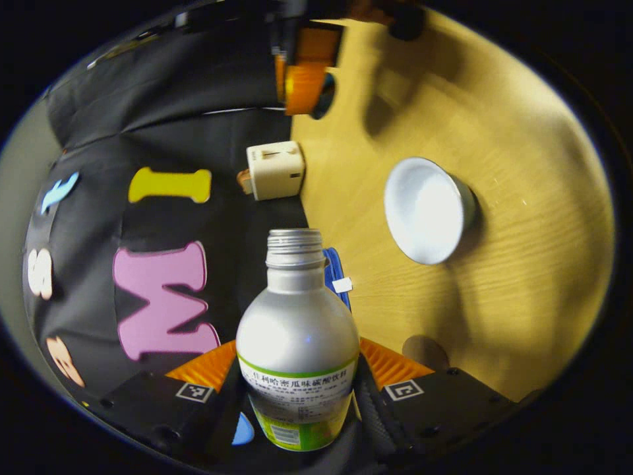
Identify the one closer to the camera: the spot at pixel x=204, y=196 or the spot at pixel x=273, y=274.
(A) the spot at pixel x=204, y=196 (B) the spot at pixel x=273, y=274
B
Tell me by how much the spot at pixel x=277, y=120 is farther from the camera than the spot at pixel x=179, y=224.
(A) 26.5 cm (B) 17.8 cm
A
What's the depth of the spot at pixel x=192, y=312 in this frame?
(A) 9.5 cm (B) 13.9 cm (C) 20.5 cm (D) 30.3 cm
D
Is the camera closer to the spot at pixel x=124, y=276 than to the spot at pixel x=227, y=180?
(A) No (B) Yes
B
